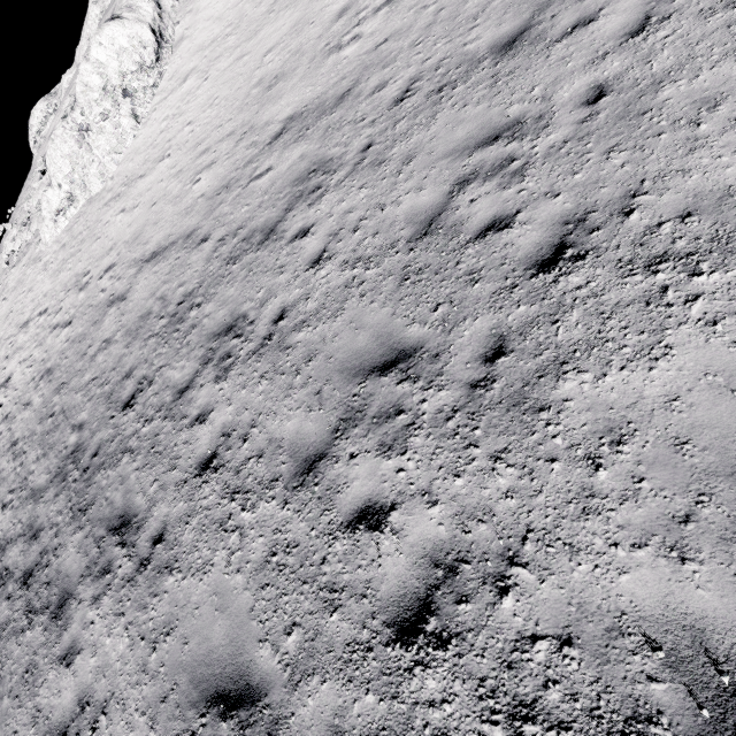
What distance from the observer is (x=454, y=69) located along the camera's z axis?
728cm

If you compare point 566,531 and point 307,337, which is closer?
point 566,531

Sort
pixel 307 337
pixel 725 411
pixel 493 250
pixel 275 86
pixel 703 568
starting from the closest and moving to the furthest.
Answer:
pixel 703 568
pixel 725 411
pixel 493 250
pixel 307 337
pixel 275 86

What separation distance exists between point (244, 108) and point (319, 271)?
9476 millimetres

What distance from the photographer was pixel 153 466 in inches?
271

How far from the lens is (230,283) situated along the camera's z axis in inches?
330

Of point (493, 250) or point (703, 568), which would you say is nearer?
point (703, 568)

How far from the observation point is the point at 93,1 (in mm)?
24703

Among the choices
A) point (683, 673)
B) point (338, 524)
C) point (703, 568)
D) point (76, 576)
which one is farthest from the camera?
point (76, 576)

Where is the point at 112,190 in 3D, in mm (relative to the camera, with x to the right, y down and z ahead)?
(-11712, -8132, 16844)

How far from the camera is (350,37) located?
10297 millimetres

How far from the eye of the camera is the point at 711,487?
108 inches

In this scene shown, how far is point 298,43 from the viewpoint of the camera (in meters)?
11.8

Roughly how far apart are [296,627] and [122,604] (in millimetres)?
3549

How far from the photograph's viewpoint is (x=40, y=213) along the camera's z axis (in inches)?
808

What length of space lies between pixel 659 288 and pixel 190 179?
13905 millimetres

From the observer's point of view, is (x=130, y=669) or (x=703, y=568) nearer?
(x=703, y=568)

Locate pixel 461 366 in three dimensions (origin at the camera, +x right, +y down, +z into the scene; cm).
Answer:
(110, -2, 430)

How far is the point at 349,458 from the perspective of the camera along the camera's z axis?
14.9 ft

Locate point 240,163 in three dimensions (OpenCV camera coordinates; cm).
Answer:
(-378, -607, 1095)

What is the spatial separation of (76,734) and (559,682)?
6418 millimetres

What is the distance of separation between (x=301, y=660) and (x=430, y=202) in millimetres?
6316

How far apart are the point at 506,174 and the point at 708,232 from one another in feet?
8.88
